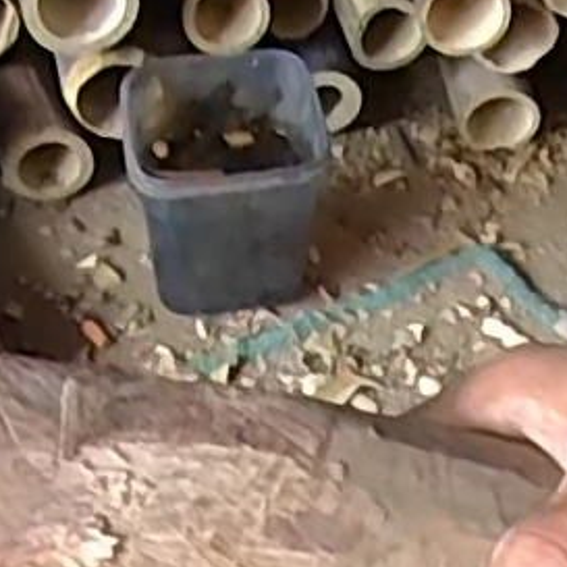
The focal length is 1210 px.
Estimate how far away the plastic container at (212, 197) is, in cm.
73.9
